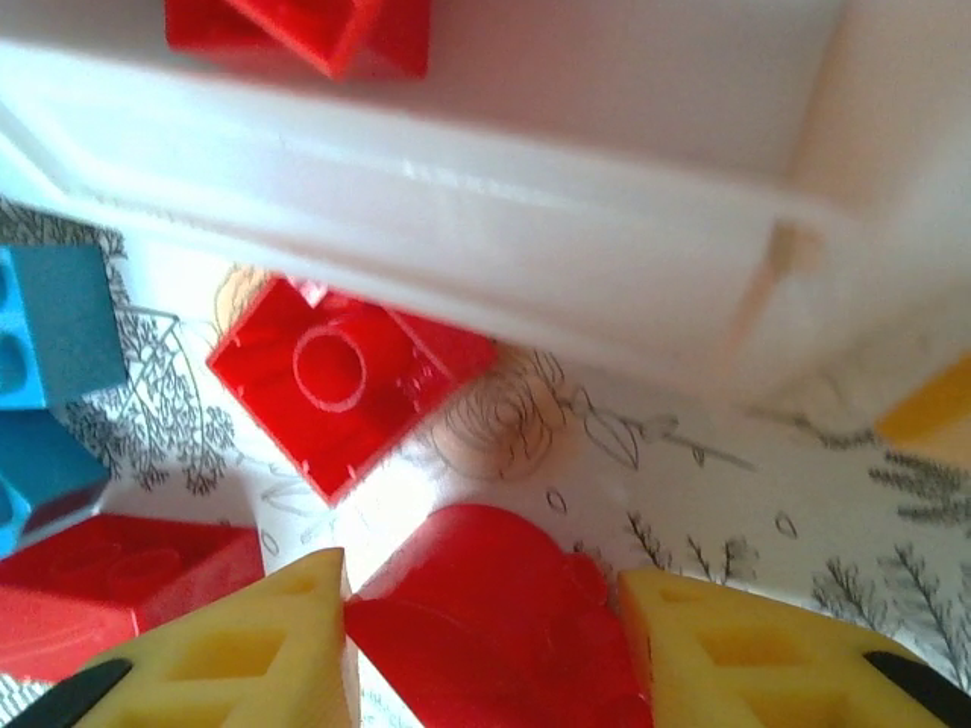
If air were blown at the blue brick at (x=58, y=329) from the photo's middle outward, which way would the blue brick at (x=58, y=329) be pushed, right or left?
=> Left
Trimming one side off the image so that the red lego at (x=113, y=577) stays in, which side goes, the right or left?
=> Right
